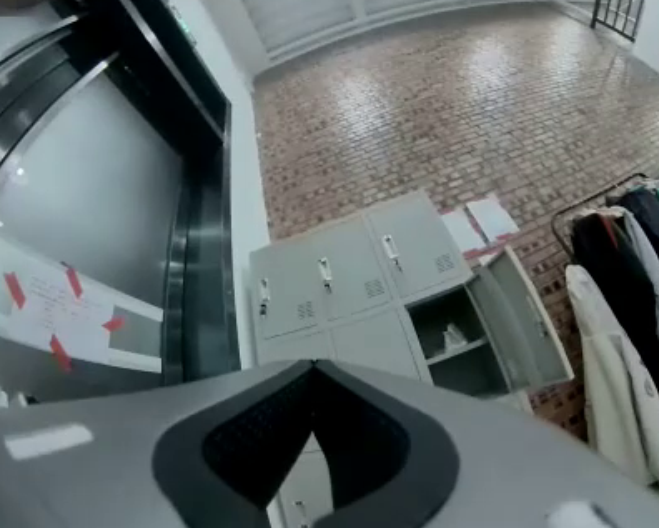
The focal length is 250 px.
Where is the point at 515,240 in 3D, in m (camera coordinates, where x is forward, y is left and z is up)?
(1.217, -1.022, 0.109)

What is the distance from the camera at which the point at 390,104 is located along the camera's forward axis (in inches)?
75.62

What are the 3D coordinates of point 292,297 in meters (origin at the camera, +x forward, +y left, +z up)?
(1.044, 0.156, -0.141)

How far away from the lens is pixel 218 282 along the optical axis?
95.0 centimetres

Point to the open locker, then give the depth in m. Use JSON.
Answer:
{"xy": [451, 335], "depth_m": 0.869}

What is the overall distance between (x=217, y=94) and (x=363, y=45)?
87.61 inches

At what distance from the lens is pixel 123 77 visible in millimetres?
846

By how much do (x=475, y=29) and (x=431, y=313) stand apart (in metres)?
3.46

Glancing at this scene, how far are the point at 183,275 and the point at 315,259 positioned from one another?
0.59 meters

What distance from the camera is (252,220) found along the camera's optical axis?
5.001 feet

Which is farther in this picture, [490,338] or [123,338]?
[490,338]

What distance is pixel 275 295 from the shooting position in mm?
1071

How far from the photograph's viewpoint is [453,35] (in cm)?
212.3

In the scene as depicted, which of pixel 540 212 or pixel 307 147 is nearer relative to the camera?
pixel 540 212

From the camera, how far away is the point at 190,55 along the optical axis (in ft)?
3.99

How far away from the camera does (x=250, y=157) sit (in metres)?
1.96

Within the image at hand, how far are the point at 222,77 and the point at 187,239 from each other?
1900 mm

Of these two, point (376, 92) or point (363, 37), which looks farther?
point (363, 37)
